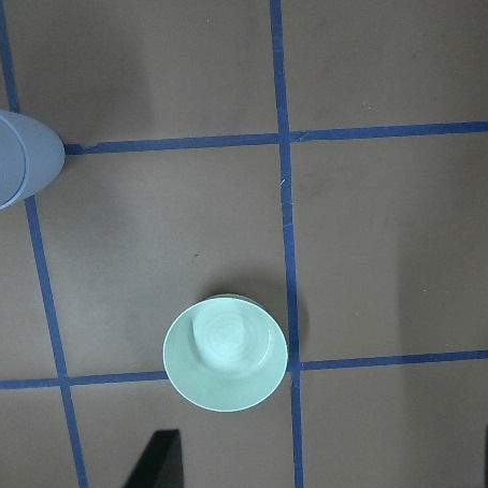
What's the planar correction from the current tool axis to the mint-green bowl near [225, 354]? left by 3.4 inches; down by 3.1 inches
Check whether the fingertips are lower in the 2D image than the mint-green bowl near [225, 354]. yes
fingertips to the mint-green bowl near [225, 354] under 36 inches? yes
